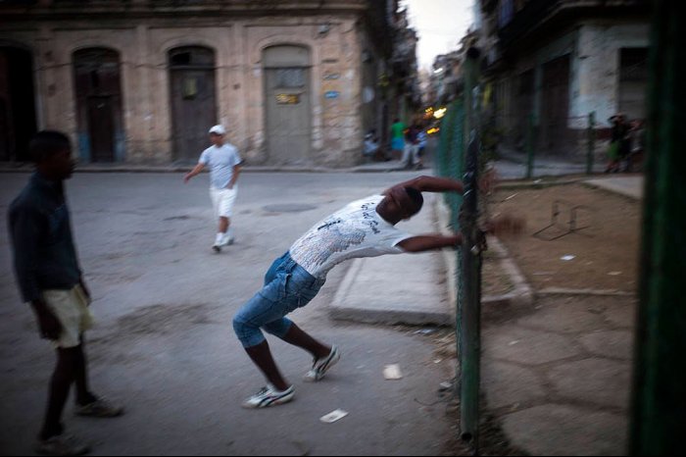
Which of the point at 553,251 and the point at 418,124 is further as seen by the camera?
the point at 418,124

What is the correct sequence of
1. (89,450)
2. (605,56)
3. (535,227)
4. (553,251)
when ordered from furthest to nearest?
(605,56), (535,227), (553,251), (89,450)

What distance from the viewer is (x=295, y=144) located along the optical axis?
73.6ft

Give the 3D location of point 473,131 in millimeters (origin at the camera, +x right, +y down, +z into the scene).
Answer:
(664, -490, 3049)

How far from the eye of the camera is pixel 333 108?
21.8 meters

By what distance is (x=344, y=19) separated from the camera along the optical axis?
21.4m

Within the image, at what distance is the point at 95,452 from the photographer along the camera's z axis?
3.23 meters

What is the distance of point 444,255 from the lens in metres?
7.30

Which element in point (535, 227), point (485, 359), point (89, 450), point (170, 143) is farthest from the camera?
point (170, 143)

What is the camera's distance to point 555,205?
884 centimetres

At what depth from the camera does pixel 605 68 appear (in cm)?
1927

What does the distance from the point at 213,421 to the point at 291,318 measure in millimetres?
2040

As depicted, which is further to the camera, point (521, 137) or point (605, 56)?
point (521, 137)

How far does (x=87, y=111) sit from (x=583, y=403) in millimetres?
23266

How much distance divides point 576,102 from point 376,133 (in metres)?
9.18

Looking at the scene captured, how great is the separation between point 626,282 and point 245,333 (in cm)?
383

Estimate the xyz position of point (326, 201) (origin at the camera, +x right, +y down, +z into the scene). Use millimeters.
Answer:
(-351, -585, 13039)

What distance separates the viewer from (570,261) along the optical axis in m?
6.59

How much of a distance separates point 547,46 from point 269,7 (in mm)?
10580

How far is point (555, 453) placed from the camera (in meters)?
2.98

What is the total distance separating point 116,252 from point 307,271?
575 cm

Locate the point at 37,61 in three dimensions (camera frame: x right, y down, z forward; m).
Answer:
(-11.45, -6.26, 22.53)
